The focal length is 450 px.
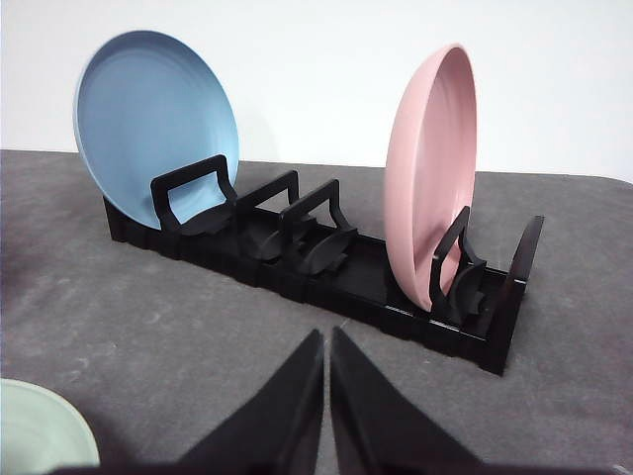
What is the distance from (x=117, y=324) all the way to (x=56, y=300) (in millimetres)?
69

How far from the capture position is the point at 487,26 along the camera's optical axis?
630 mm

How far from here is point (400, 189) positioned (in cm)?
27.1

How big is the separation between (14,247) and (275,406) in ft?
1.596

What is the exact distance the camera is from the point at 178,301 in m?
0.385

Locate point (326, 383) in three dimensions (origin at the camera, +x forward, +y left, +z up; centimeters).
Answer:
(28.4, -0.1, -9.3)

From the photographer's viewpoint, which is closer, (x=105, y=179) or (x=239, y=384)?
(x=239, y=384)

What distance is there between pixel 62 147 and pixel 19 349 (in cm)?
53.0

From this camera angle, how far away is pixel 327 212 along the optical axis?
1.803 feet

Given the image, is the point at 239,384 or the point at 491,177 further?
the point at 491,177

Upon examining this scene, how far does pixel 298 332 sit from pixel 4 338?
0.721 feet

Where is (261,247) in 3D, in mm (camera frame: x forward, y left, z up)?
(408, 58, -11)

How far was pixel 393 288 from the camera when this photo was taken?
37.1 centimetres

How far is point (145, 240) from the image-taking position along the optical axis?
0.459 m

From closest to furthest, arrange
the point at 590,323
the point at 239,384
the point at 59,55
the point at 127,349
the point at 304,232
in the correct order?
the point at 239,384
the point at 127,349
the point at 590,323
the point at 304,232
the point at 59,55

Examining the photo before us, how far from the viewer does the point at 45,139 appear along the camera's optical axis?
0.747 m

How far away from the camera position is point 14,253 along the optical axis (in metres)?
0.446

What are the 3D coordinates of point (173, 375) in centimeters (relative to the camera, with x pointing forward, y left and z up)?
(31.0, 10.5, -9.6)

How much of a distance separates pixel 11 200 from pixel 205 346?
400 millimetres

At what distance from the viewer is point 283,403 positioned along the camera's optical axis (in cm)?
8.4

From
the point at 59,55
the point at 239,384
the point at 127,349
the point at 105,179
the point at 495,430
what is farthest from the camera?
the point at 59,55

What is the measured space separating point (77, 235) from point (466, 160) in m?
0.413

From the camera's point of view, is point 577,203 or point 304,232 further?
point 577,203
